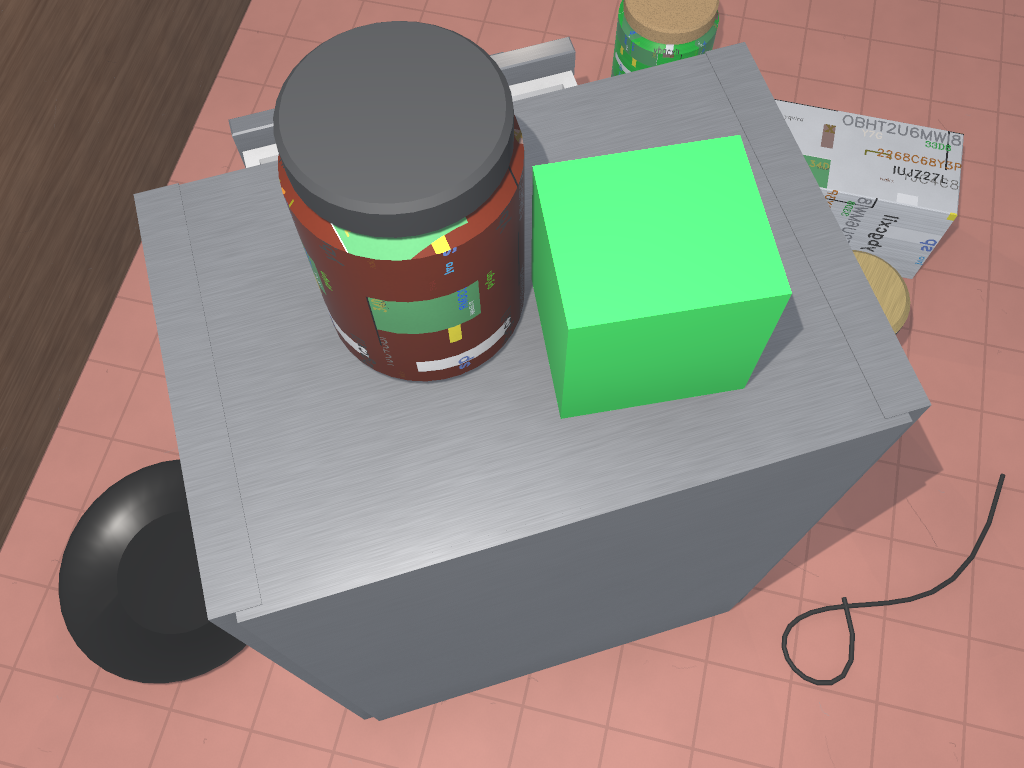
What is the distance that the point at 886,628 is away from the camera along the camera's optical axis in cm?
64.5

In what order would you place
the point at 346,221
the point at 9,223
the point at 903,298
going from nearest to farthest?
the point at 346,221
the point at 903,298
the point at 9,223

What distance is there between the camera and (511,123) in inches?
10.45

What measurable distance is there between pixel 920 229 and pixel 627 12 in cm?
26.0

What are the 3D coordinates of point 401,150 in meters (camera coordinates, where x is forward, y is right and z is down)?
(0.260, -0.029, -0.061)

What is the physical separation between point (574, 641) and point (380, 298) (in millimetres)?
334

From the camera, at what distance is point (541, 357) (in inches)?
13.93

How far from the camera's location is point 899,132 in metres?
0.697

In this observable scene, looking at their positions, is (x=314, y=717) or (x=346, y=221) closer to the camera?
(x=346, y=221)

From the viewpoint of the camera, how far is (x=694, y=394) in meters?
0.345

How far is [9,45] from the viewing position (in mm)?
822

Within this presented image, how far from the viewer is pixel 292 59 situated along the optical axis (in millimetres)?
843

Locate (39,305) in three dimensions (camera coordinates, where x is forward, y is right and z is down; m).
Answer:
(0.941, -0.448, -0.075)

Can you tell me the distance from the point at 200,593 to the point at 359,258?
17.78 inches

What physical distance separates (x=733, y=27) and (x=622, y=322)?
0.656m

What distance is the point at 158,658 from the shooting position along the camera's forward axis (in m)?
0.631

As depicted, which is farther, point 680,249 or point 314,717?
point 314,717
